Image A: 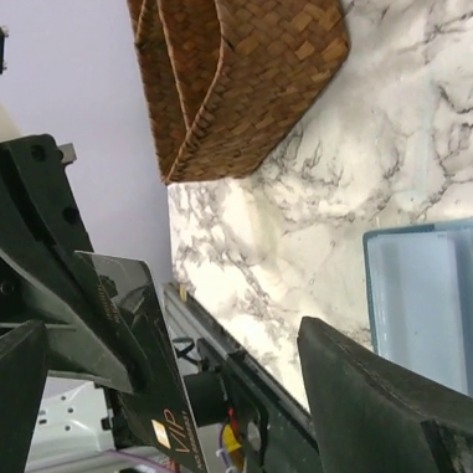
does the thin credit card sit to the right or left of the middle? left
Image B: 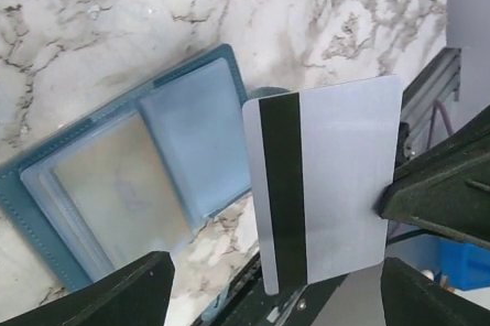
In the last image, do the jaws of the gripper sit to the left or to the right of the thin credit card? left
